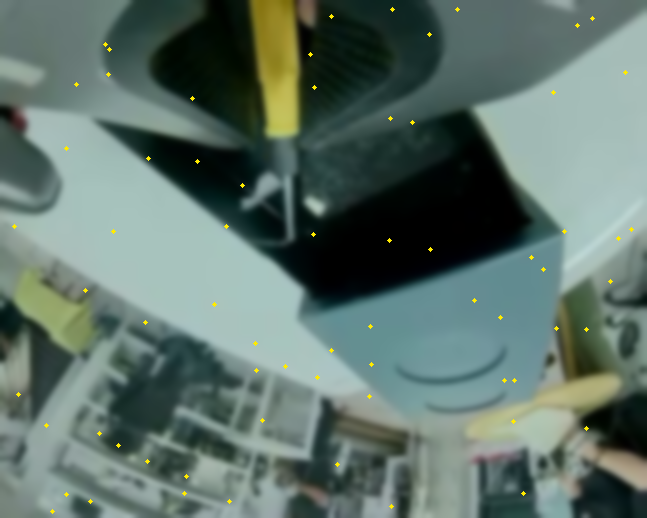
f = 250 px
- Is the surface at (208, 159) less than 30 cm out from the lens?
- yes
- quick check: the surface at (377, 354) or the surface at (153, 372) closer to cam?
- the surface at (377, 354)
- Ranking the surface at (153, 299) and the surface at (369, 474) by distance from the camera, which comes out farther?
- the surface at (369, 474)
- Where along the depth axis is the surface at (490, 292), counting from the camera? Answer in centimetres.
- approx. 12.1 cm
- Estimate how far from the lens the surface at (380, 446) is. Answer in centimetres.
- approx. 339.8 cm
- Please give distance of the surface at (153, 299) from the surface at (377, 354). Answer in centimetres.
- approx. 30.8 cm
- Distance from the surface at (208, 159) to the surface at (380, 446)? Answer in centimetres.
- approx. 457.4 cm
